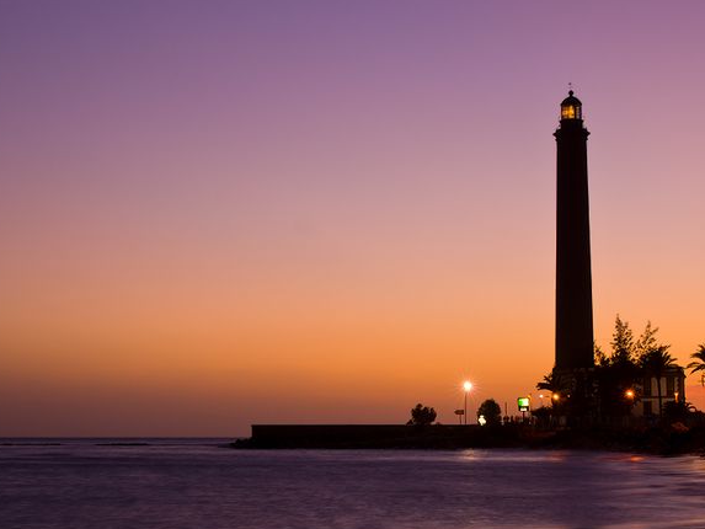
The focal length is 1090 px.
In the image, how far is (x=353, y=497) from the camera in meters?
54.0

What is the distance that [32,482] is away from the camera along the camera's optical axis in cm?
7658

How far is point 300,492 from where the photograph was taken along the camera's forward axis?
59.8 meters

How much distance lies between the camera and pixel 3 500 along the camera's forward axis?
182 feet

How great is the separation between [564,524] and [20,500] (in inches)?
1248

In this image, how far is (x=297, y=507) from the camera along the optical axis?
1885 inches

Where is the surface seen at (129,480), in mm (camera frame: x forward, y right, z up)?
(79024, -16285, -15813)

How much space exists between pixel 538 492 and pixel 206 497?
1724 cm

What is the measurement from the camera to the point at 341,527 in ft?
123

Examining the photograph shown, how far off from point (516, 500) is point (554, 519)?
1239cm

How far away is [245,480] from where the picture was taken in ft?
254

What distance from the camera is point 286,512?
45.1 m

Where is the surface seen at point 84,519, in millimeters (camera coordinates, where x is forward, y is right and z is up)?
(42691, -10608, -10109)

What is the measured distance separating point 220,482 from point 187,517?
31167 mm

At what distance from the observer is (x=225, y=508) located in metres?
47.9

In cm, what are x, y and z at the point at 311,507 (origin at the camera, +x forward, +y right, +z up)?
(4766, -179, -1071)

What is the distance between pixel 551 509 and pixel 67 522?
18960 millimetres
